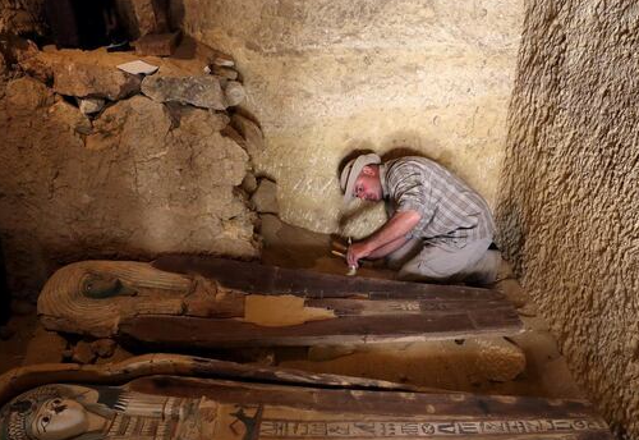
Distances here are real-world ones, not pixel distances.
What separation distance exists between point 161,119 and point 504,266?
273 cm

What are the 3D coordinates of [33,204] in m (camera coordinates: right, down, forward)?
(-1.82, -0.10, 3.09)

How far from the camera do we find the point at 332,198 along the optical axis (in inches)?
159

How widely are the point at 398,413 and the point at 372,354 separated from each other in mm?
741

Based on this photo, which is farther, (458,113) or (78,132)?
(458,113)

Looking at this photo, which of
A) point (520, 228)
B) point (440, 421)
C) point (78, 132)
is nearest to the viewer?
point (440, 421)

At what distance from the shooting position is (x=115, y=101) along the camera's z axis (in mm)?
3078

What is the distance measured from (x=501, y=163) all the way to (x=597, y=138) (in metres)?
1.23

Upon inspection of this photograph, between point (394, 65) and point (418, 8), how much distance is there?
0.42 metres

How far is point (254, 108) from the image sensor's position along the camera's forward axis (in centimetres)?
376

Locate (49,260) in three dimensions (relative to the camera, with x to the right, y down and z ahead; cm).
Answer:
(-181, 27, 324)

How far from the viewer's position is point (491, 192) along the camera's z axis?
3993 mm

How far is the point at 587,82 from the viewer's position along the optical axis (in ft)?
8.86

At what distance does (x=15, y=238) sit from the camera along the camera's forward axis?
316 centimetres

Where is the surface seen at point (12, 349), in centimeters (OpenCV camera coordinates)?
(-194, 82, 306)

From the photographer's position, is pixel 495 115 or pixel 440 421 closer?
pixel 440 421

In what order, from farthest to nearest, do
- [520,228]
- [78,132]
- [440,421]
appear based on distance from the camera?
[520,228], [78,132], [440,421]

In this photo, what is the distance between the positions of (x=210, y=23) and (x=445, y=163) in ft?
6.91

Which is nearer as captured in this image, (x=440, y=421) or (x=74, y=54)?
(x=440, y=421)

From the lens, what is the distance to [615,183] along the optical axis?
8.07 ft

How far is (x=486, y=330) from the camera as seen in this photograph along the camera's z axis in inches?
116

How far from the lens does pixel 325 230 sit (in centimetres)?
417

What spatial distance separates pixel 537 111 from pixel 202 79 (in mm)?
2243
